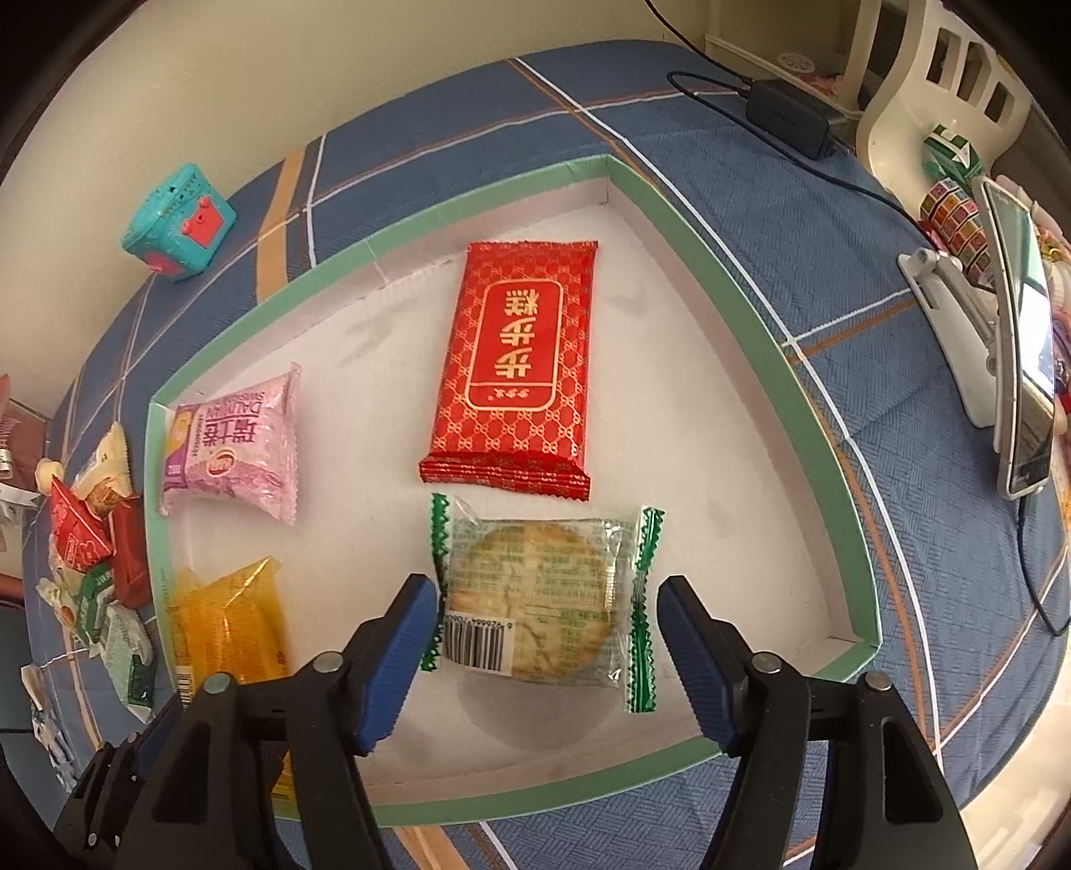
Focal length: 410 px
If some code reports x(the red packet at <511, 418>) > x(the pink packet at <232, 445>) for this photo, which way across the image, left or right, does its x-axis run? Right.
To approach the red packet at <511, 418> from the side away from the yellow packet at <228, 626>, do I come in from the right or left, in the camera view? Right.
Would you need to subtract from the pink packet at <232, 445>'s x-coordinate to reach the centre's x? No.
